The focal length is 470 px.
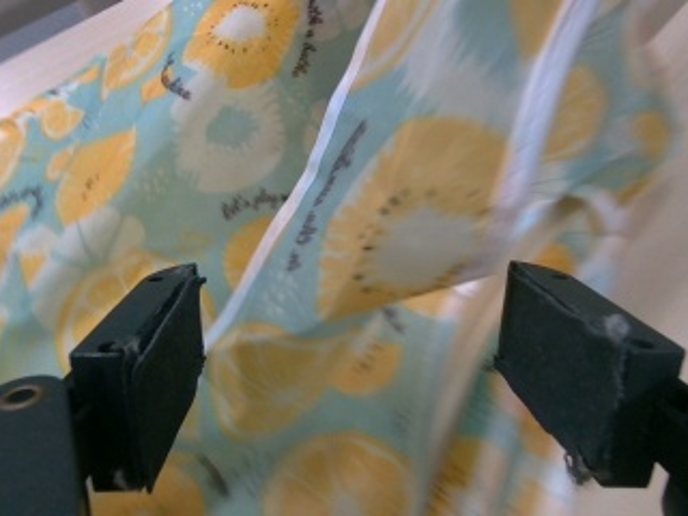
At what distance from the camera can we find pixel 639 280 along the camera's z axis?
7.71 inches

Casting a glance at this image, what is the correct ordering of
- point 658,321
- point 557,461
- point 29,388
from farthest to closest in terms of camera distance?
point 658,321 → point 557,461 → point 29,388

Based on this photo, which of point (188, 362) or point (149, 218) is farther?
point (149, 218)

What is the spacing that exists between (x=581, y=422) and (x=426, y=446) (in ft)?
0.27

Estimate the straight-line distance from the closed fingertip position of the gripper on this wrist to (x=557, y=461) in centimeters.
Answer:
9.4

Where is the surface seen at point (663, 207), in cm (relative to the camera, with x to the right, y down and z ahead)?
(14.4, -2.3, 21.9)

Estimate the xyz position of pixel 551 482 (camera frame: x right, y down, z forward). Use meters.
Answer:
(0.065, 0.070, 0.149)

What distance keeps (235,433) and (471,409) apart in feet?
0.27

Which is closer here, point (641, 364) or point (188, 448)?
point (641, 364)

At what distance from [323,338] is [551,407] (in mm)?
95

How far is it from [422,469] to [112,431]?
0.363ft

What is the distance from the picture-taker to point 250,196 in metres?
0.21

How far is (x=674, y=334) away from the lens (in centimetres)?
17.9

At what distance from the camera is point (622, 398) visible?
0.07 metres

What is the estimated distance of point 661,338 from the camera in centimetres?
7.2

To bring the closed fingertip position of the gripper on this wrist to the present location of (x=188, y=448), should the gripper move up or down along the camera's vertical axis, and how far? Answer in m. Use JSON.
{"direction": "down", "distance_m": 0.061}

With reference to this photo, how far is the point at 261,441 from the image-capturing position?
0.536 feet

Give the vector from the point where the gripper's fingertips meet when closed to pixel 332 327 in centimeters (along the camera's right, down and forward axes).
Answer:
(-0.7, 1.8, 5.7)

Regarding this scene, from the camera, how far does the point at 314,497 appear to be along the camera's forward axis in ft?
0.49

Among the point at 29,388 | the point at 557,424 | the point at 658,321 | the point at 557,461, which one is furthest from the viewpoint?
the point at 658,321

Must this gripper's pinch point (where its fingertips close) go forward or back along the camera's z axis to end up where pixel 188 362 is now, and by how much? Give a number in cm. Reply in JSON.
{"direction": "back", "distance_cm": 2.3}

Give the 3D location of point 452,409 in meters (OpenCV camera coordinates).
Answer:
(0.037, 0.052, 0.162)

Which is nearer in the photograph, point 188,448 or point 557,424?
point 557,424

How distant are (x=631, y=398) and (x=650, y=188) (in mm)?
194

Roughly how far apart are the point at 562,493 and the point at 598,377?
96 millimetres

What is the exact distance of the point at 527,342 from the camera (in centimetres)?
9.3

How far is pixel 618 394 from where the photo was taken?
7.1cm
